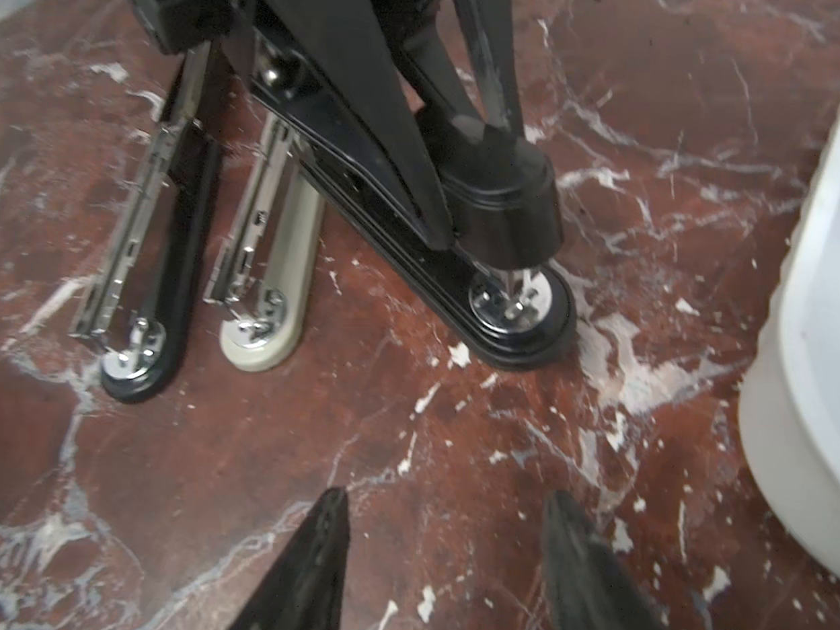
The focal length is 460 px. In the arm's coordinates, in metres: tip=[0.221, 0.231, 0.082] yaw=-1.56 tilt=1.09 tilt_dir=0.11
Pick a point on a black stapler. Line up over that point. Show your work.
Black stapler: pixel (184, 263)
Where the gripper would land: (474, 543)
Error right in the picture ≈ -0.144 m
Error up in the picture ≈ 0.120 m
Picture right, in the arm's axes = (cos(yaw), sin(yaw)) = (cos(-1.56), sin(-1.56)) = (0.011, -1.000)
Picture up, in the arm's axes = (-sin(yaw), cos(yaw)) = (1.000, 0.011)
Move = error right · picture right + error up · picture up = -0.144 · (0.011, -1.000) + 0.120 · (1.000, 0.011) = (0.118, 0.145) m
New position = tip + move = (0.221, 0.231) + (0.118, 0.145) = (0.339, 0.376) m
Distance to move = √(0.118² + 0.145²) = 0.187 m
Lined up to begin with (within 0.02 m)? 0.187 ≥ 0.02, so no
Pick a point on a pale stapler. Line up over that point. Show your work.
Pale stapler: pixel (296, 249)
Where the gripper would land: (474, 543)
Error right in the picture ≈ -0.082 m
Error up in the picture ≈ 0.119 m
Picture right, in the arm's axes = (cos(yaw), sin(yaw)) = (cos(-1.56), sin(-1.56)) = (0.011, -1.000)
Picture up, in the arm's axes = (-sin(yaw), cos(yaw)) = (1.000, 0.011)
Move = error right · picture right + error up · picture up = -0.082 · (0.011, -1.000) + 0.119 · (1.000, 0.011) = (0.118, 0.083) m
New position = tip + move = (0.221, 0.231) + (0.118, 0.083) = (0.339, 0.314) m
Distance to move = √(0.118² + 0.083²) = 0.144 m
Lined up to begin with (within 0.02 m)? 0.144 ≥ 0.02, so no
